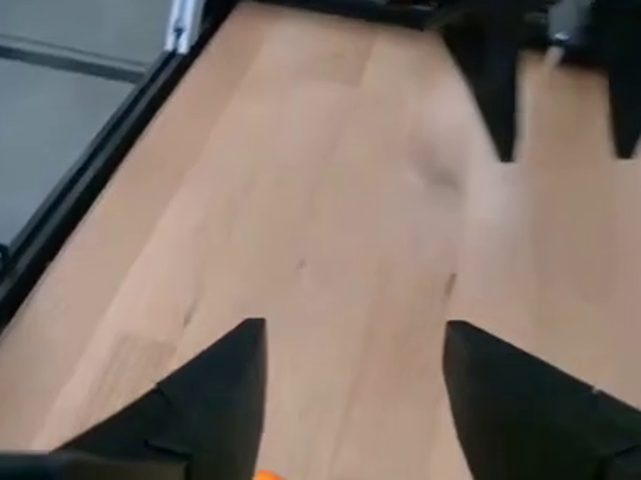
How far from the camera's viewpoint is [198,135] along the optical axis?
0.401m

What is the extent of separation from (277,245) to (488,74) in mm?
154

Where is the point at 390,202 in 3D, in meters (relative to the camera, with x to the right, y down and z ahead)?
(0.047, -0.025, 0.369)

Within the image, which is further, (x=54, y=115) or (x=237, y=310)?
(x=54, y=115)

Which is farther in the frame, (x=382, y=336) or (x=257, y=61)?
(x=257, y=61)

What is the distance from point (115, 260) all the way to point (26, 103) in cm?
167.0

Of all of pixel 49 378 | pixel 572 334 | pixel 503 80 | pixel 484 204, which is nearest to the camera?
pixel 503 80

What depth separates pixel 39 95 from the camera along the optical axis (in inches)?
68.93

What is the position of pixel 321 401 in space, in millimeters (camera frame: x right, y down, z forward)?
(0, 82, 275)

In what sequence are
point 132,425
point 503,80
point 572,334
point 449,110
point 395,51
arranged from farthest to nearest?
point 395,51 > point 449,110 > point 572,334 > point 503,80 > point 132,425

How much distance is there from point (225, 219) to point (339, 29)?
253mm

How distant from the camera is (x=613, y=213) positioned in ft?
1.232

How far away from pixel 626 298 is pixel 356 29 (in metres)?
0.329

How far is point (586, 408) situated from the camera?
0.228 feet

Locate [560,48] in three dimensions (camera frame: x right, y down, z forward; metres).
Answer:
(0.208, -0.166, 0.479)

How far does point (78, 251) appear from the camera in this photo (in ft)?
1.073

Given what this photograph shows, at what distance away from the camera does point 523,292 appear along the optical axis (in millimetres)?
327

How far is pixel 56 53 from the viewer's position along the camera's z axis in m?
1.895

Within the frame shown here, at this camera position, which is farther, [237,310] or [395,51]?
[395,51]

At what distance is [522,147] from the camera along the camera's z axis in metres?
0.415

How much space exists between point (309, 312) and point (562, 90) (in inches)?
12.23

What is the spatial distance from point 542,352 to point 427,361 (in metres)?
0.065

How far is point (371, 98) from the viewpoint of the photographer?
1.450 ft
